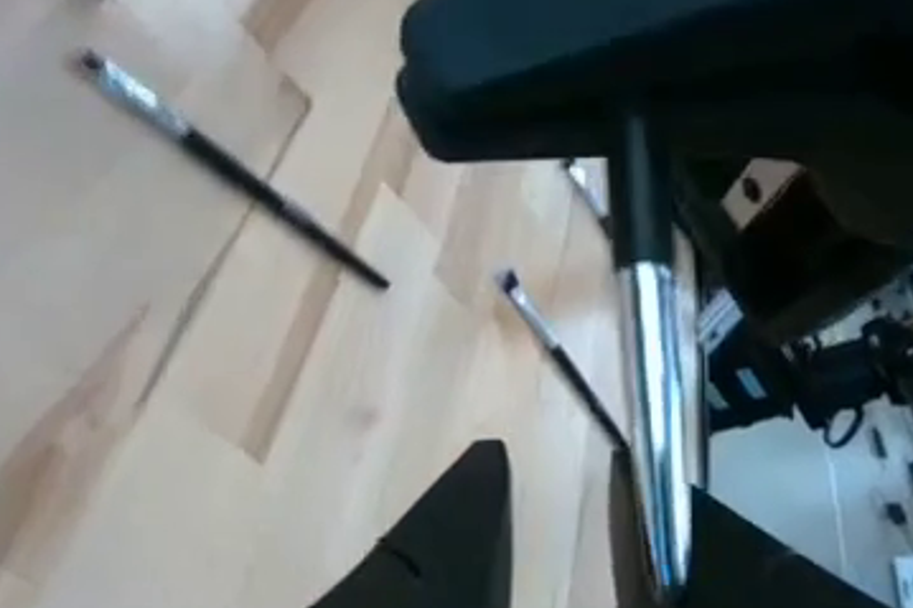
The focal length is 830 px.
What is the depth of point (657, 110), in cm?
8.8
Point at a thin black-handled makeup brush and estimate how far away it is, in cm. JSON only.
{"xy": [118, 85], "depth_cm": 25.9}
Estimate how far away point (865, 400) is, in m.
0.828
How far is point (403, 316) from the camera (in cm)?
34.5
